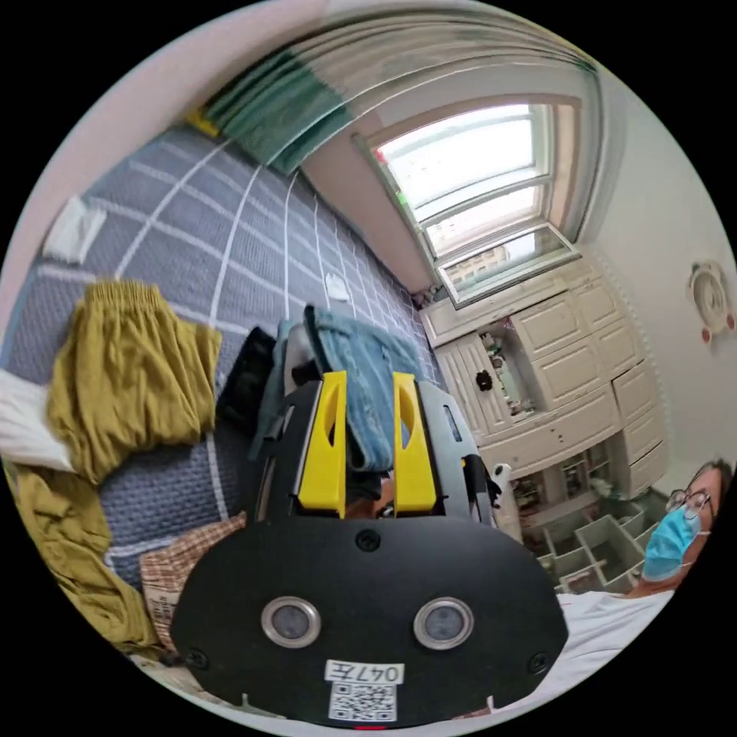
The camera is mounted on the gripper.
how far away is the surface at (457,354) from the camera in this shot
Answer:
3.13 m
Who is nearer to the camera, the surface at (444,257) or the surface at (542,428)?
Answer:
The surface at (542,428)
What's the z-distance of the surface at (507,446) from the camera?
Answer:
2.62 m
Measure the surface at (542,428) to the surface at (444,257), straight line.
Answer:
2.85 m
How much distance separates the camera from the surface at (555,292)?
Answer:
2.30 m
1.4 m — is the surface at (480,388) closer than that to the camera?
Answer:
No
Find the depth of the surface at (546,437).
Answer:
2.35 m
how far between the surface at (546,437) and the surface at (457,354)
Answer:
1.81 m
